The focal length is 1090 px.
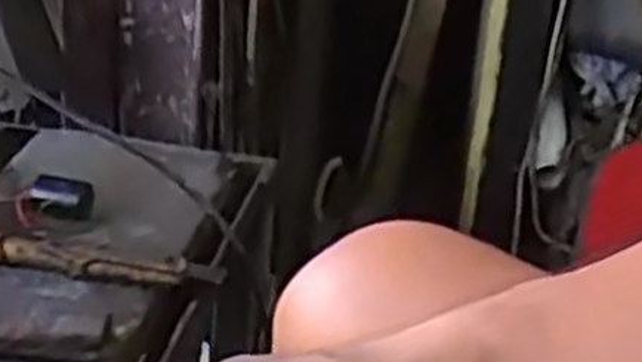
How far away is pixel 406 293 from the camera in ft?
1.768

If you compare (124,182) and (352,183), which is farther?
(352,183)

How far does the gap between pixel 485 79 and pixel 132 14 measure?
426 millimetres

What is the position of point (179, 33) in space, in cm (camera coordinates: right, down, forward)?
(-13.3, -14.0, 101.6)

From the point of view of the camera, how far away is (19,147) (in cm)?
94.0

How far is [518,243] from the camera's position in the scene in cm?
123.7

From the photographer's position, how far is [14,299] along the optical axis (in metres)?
0.667

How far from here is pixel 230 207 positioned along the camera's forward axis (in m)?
0.907

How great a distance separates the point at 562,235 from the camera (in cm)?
121.1

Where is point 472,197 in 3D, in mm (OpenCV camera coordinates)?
(176, 19, 1277)

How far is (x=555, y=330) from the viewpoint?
0.376 meters

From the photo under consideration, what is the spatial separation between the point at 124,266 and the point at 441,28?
76.3 cm

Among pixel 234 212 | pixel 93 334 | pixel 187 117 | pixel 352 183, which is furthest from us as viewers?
pixel 352 183

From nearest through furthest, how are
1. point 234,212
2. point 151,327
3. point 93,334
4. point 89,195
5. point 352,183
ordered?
point 93,334
point 151,327
point 89,195
point 234,212
point 352,183

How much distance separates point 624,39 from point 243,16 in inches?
19.85

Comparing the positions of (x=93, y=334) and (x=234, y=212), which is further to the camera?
(x=234, y=212)

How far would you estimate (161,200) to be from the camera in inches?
33.44

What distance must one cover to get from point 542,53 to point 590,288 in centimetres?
89.3

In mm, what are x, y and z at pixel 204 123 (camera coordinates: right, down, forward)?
(-106, -53, 989)

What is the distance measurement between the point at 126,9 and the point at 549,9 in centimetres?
48.7

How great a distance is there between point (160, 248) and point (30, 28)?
1.288 feet

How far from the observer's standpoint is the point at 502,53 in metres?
1.244

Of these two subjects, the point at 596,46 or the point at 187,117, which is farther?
the point at 596,46
